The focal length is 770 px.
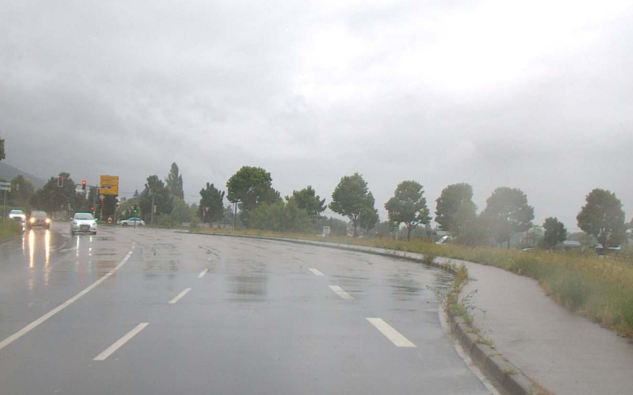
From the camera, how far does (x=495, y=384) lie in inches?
293

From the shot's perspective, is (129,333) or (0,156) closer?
(129,333)

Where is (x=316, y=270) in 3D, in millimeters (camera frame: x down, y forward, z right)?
(2097, 23041, -16)

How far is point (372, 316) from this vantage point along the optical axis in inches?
501

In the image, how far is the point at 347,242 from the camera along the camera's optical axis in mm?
54852

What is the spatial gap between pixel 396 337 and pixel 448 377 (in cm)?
285

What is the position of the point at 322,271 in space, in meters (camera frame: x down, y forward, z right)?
(2.08, 22.62, 0.16)

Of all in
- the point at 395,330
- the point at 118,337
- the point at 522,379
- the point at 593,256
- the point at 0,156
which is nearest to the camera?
the point at 522,379

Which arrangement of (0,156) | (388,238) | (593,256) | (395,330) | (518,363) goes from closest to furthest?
(518,363) < (395,330) < (593,256) < (388,238) < (0,156)

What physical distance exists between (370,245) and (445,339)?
39872 mm

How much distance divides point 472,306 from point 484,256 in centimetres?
2073

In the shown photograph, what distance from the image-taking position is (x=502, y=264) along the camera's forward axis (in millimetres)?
29671

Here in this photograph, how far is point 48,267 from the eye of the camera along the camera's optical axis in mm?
20294

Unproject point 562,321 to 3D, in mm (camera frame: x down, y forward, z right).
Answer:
(1709, 11200, 3539)

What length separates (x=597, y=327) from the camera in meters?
10.7

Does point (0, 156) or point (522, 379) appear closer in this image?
point (522, 379)

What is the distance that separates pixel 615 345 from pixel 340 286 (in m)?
9.90

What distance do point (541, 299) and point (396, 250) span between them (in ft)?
86.4

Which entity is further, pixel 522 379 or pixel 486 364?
pixel 486 364

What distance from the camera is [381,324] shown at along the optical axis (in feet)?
38.5

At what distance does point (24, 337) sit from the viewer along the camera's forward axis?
31.2 feet

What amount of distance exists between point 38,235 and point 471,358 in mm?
63020

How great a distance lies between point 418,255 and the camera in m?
37.1
